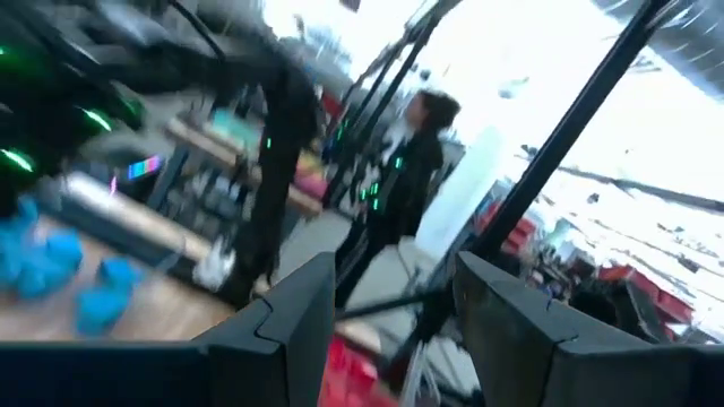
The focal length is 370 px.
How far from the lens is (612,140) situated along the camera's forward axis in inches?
160.75

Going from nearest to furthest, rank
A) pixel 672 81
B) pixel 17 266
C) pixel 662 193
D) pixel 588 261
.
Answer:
pixel 17 266 < pixel 672 81 < pixel 662 193 < pixel 588 261

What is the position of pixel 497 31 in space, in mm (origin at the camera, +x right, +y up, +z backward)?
(1391, 1842, -3813)

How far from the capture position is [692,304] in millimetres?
3878

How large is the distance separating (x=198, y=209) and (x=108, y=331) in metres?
2.231

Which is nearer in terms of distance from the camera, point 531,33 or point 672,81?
point 672,81

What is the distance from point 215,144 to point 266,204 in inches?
47.18

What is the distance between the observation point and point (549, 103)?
4.615m

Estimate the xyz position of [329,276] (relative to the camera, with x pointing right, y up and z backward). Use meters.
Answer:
(-0.009, -0.017, -0.090)

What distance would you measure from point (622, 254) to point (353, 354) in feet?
16.062

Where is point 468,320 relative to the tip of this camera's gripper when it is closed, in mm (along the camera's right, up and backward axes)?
(17, -10, 15)

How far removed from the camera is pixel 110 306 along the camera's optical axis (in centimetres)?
47.1

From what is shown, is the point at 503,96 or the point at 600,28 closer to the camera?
the point at 600,28

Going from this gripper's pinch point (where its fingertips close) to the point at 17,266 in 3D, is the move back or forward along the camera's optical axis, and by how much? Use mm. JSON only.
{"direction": "forward", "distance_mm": 342}

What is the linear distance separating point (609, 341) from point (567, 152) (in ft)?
2.350

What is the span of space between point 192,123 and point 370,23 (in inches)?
135.32

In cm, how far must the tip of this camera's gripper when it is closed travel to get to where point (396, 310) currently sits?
63.4

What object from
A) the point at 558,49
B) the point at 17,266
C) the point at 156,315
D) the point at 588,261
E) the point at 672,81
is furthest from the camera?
the point at 588,261

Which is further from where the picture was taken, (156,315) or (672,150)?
(672,150)

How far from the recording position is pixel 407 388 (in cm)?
67.9

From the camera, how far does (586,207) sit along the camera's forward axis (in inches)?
185.33

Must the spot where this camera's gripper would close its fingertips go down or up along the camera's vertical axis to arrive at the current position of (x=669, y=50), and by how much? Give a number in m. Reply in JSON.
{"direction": "up", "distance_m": 1.035}

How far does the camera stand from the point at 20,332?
416 mm

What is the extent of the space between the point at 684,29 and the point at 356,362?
2927 mm

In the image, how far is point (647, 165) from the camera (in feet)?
13.425

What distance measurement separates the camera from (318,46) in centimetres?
466.7

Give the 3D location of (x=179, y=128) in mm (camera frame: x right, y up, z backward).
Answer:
(-815, 345, -1604)
